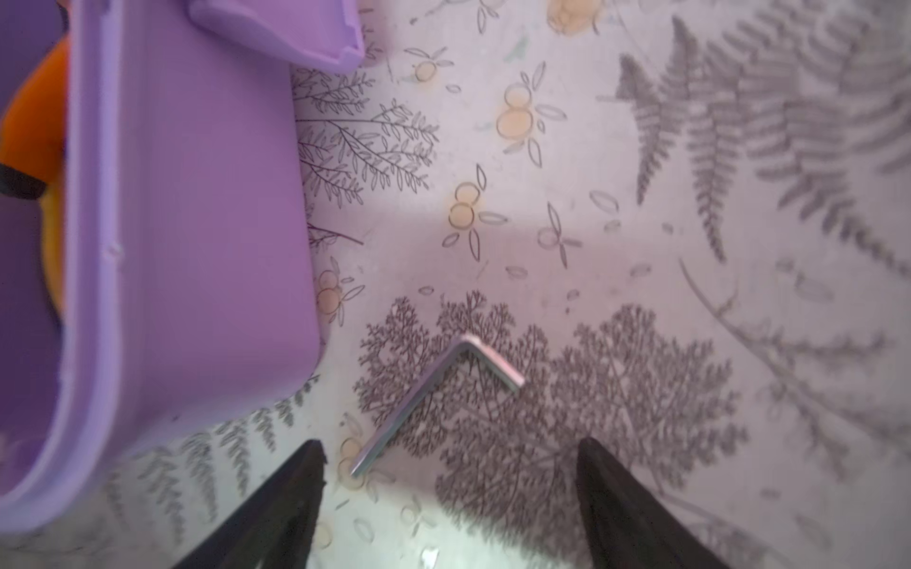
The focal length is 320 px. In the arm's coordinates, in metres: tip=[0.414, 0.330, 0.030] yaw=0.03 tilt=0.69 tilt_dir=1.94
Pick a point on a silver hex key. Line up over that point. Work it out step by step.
Silver hex key: pixel (416, 396)
Spot straight below the gripper: (457, 443)
Error right in the picture ≈ -0.015 m
Error up in the picture ≈ 0.014 m
Picture right, in the arm's axes = (cos(yaw), sin(yaw)) = (cos(0.03), sin(0.03)) = (1.000, 0.030)
Picture up, in the arm's axes = (-sin(yaw), cos(yaw)) = (-0.030, 1.000)
Move = error right · picture right + error up · picture up = -0.015 · (1.000, 0.030) + 0.014 · (-0.030, 1.000) = (-0.015, 0.014) m
Goal = tip + move = (0.414, 0.330) + (-0.015, 0.014) = (0.399, 0.344) m
Length of the move = √((-0.015)² + 0.014²) = 0.021 m
Lined up to begin with (within 0.02 m)? 0.021 ≥ 0.02, so no
